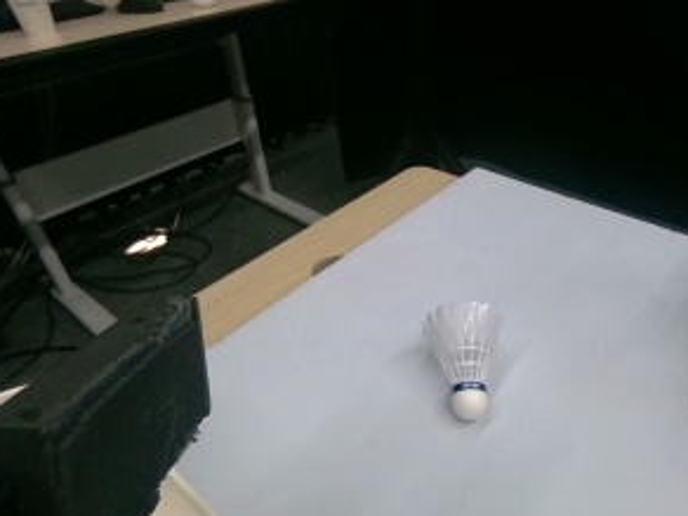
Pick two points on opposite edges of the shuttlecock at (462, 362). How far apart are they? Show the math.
Real size ≈ 8.6 cm
Endpoints: (462, 302), (462, 420)
Apparent size = 420 - 302 = 118 px
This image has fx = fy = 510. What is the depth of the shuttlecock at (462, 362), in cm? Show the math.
Depth = focal length * real size / apparent size = 510 * 8.6 / 118 = 37.2 cm
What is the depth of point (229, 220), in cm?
193.9
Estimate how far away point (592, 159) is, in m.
1.094
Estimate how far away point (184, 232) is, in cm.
187.9
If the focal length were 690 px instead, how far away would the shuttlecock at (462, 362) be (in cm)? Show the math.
Depth = focal length * real size / apparent size = 690 * 8.6 / 118 = 50.3 cm
